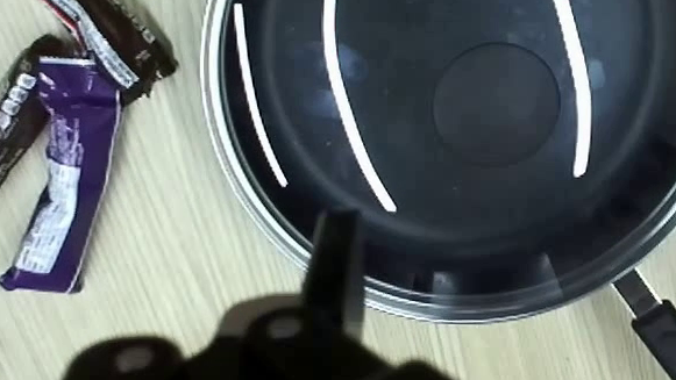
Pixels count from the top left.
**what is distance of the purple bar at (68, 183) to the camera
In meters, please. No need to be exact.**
It's 0.49 meters away.

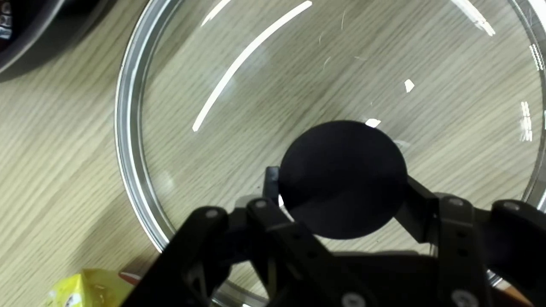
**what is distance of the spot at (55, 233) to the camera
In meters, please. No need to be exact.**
It's 0.24 meters away.

